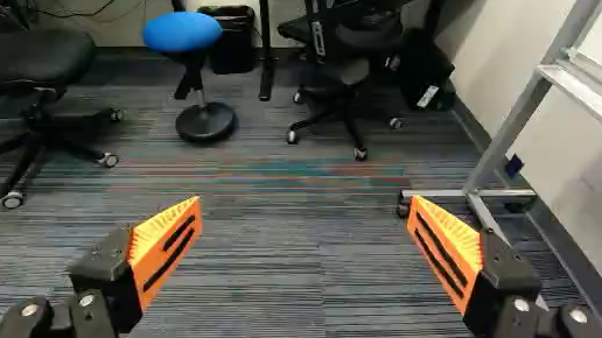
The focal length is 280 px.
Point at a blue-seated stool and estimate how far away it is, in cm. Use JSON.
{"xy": [183, 36], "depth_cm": 111.0}
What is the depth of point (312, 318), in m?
0.88
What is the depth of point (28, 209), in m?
1.17
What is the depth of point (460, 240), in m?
0.13
